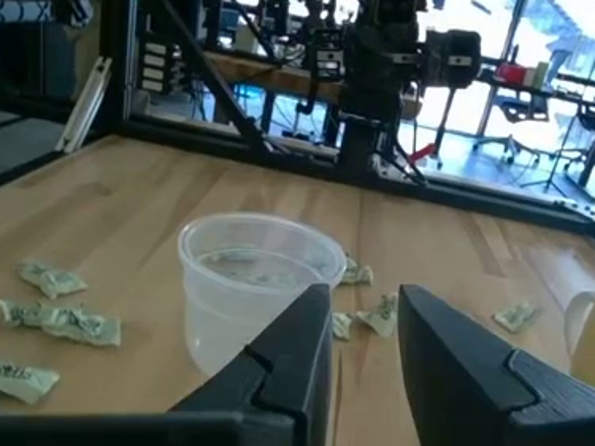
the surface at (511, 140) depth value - 430.8 centimeters
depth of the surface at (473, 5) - 431.0 centimeters
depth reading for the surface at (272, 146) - 76.9 centimeters
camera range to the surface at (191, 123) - 81.4 centimeters
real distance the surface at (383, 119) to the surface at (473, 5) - 421.4 centimeters
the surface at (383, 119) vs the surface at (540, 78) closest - the surface at (383, 119)
